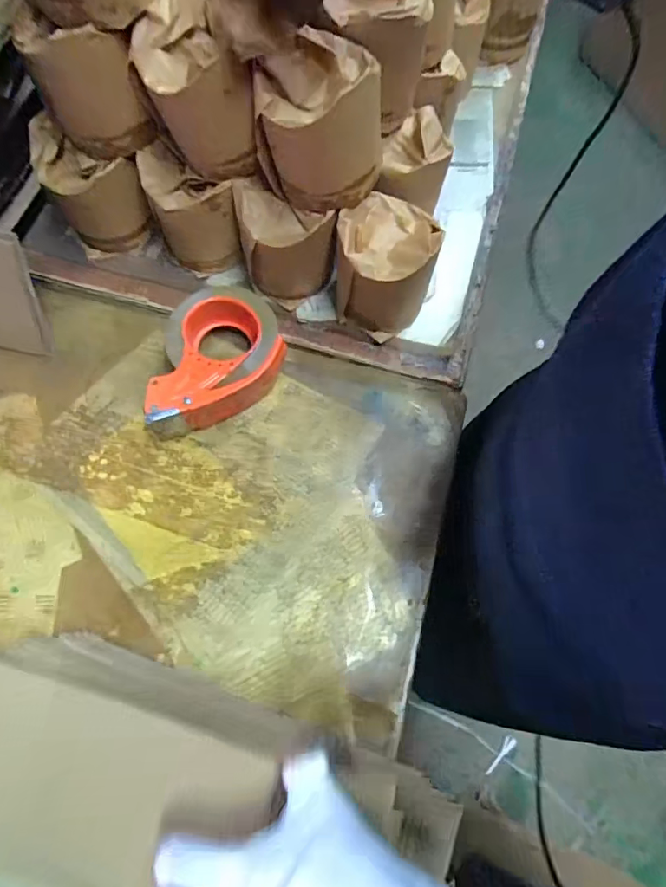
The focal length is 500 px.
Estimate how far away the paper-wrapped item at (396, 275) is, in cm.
53.7
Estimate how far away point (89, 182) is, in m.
0.512
